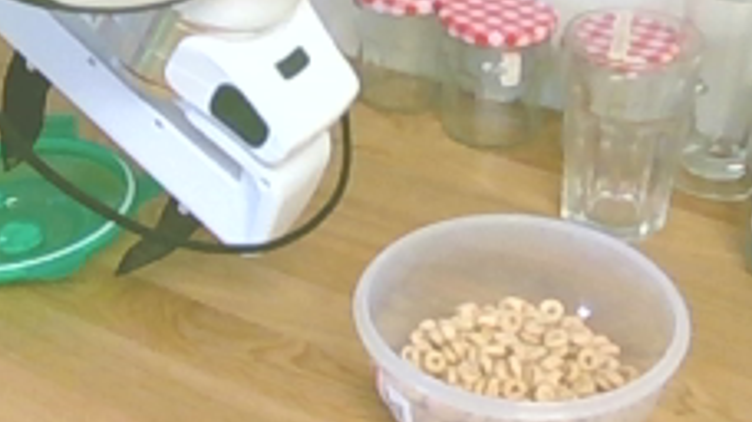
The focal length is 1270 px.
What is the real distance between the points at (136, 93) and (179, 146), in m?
0.033
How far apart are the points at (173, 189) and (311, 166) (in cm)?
7.9
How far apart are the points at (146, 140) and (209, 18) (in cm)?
10.9
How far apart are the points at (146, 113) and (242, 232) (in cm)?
7.4
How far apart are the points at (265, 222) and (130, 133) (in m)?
0.086
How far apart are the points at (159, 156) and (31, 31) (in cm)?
9.0
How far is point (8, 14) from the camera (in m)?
0.636
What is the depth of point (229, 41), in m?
0.547
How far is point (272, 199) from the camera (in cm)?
58.5
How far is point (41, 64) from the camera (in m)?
0.641
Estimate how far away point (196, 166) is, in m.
0.613
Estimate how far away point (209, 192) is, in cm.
61.7
